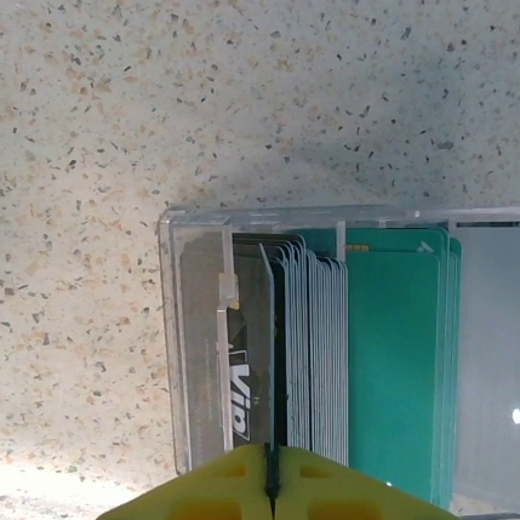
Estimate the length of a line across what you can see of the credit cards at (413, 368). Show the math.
Real size ≈ 3.2 cm
Endpoints: (349, 368), (456, 368)
Apparent size = 456 − 349 = 107 px
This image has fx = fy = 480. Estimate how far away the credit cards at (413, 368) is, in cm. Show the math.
Distance = focal length × real size / apparent size = 480 × 3.2 / 107 = 14.4 cm
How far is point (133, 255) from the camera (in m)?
0.175
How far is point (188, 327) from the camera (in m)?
0.184
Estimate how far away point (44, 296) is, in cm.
17.0
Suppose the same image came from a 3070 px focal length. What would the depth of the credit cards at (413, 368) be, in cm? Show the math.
Distance = focal length × real size / apparent size = 3070 × 3.2 / 107 = 91.8 cm
